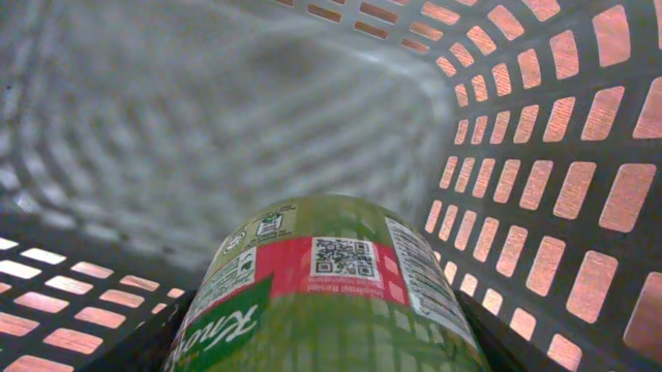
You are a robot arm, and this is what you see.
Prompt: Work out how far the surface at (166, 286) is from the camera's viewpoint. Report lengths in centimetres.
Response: 25.6 cm

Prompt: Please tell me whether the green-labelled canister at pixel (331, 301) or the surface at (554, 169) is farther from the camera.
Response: the surface at (554, 169)

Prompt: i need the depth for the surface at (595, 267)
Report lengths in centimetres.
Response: 12.5 cm

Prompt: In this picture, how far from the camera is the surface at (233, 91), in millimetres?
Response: 271 mm

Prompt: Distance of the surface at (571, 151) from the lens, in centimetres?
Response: 15.2 cm

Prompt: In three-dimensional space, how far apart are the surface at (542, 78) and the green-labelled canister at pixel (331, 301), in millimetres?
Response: 180 mm

